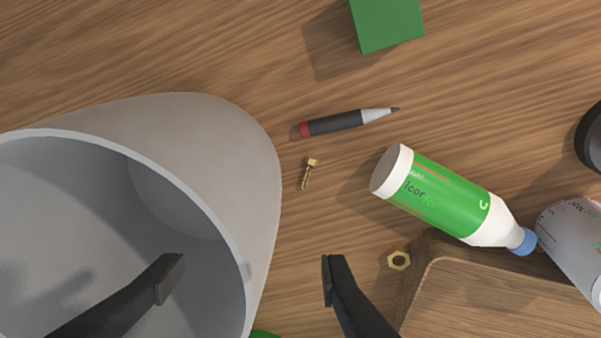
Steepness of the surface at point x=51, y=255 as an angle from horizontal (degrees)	88°
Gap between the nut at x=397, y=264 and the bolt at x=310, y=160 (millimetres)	131 mm
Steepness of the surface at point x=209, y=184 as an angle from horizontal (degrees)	90°
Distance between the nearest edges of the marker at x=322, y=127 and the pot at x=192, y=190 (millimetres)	34 mm
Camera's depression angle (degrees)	66°
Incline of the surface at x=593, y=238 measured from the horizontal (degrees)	90°
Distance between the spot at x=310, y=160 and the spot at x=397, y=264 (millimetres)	173 mm
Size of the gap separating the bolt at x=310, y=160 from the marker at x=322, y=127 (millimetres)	22 mm
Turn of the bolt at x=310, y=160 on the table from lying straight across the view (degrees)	73°
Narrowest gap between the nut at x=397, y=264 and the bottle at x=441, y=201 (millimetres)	58 mm
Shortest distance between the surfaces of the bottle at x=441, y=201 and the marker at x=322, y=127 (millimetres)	30 mm
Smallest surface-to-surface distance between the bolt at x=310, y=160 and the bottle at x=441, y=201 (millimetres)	62 mm
